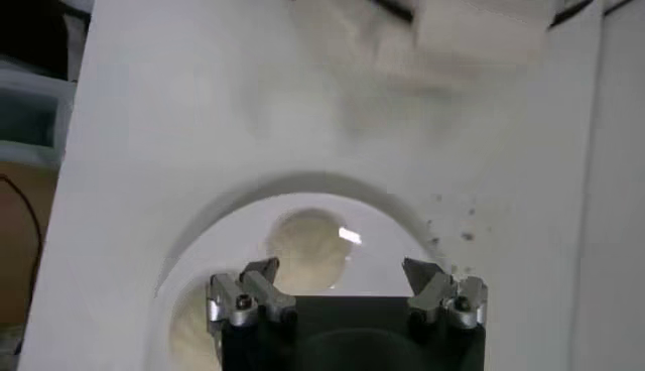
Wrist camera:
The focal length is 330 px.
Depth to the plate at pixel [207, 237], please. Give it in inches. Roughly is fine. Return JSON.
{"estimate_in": 13}
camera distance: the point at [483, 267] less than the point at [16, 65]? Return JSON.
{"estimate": true}
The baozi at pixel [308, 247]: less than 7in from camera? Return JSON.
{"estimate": false}
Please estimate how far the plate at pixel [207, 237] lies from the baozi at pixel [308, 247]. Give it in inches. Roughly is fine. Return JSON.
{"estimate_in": 4}
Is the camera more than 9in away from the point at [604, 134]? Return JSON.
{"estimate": true}
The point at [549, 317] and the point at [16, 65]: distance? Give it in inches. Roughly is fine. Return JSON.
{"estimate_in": 43}
